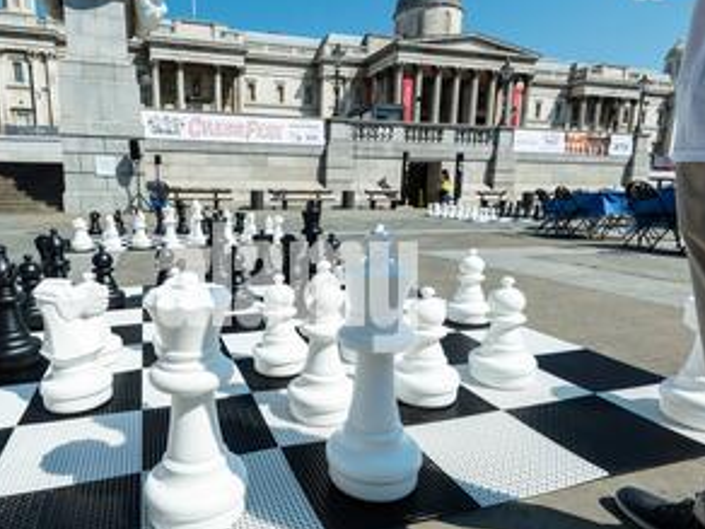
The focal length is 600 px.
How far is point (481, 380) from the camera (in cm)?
202.9
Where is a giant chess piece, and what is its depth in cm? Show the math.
Location: (375, 399)
Endpoints: (375, 501), (380, 228)
Apparent span = sqrt((380 - 375)^2 + (501 - 228)^2) = 273 px
Actual span: about 65.2 cm
Depth = focal length * actual span / apparent span = 600 * 65.2 / 273 = 143.3 cm
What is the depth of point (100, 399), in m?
1.854
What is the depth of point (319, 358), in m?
1.797
